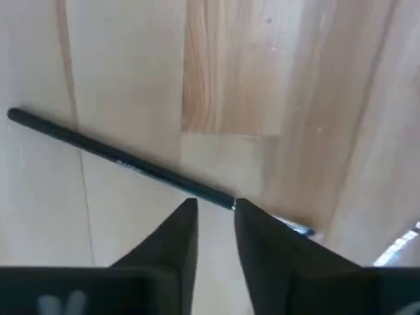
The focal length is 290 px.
I need the approach-axis distance from the fingertips to the long handle located at 48,130. Answer in a sentence.
=> The remaining forward travel before the fingers are even with the long handle located at 48,130 is 2 cm.
The long handle located at 48,130: does the gripper go up or down in its camera picture to point straight at it? Answer in a sentence.
=> To point straight at the long handle located at 48,130, the robot's hand shifts in its camera picture up.
How far should you strafe to line up with the long handle located at 48,130? Answer in a sentence.
=> Lining my fingers up with the long handle located at 48,130 takes a sideways move of 7 cm to the left.
